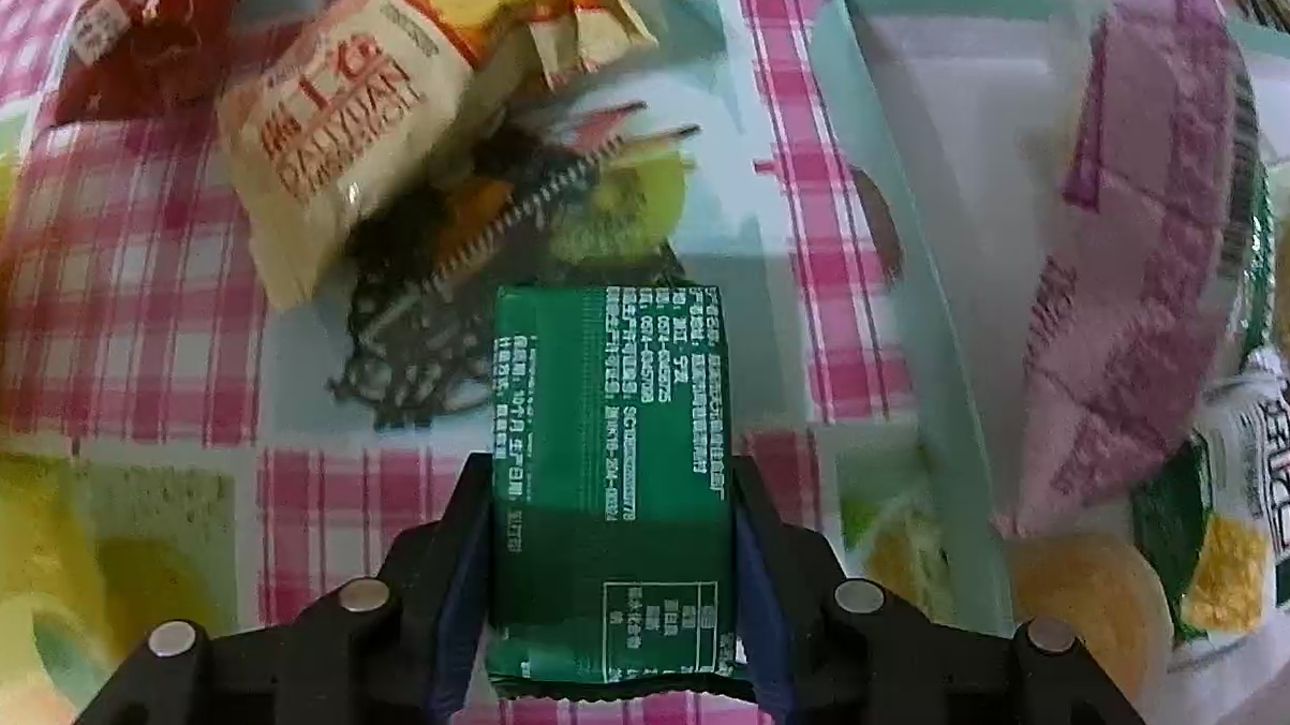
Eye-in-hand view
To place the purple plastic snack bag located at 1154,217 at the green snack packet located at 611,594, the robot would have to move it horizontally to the left in the image.
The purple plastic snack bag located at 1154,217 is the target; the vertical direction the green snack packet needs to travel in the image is up.
